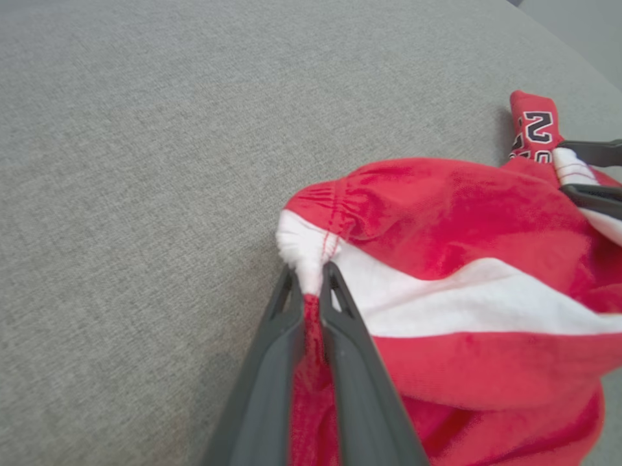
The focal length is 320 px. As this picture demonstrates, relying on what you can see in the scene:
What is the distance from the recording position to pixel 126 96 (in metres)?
0.17

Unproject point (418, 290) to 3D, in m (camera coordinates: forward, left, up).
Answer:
(0.133, -0.045, -0.025)

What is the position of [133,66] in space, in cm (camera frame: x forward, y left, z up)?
(18.3, 10.1, 9.4)

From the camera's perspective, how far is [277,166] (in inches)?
6.75

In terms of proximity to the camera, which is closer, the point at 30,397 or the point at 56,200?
the point at 30,397

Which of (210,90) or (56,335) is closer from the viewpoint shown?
(56,335)

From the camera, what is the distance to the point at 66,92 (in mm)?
159

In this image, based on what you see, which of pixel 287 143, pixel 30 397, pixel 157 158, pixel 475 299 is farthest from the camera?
pixel 287 143

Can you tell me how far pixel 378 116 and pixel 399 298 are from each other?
144 mm

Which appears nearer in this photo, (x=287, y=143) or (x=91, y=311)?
(x=91, y=311)

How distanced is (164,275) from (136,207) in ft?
0.11

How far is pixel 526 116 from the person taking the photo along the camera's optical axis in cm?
21.3

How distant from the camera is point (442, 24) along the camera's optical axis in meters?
0.32

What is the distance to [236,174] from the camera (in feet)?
0.53

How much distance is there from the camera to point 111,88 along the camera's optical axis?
169 mm

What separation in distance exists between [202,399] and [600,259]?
7.98 inches

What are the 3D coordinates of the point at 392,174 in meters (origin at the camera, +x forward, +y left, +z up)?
(0.130, -0.033, 0.024)

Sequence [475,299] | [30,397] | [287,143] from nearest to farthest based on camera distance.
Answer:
1. [30,397]
2. [475,299]
3. [287,143]

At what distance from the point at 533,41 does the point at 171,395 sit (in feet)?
1.52

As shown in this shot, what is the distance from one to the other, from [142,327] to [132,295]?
0.043 feet

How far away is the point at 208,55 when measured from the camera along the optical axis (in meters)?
0.21

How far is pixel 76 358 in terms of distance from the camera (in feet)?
0.33

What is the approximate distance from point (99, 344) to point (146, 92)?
0.435 feet
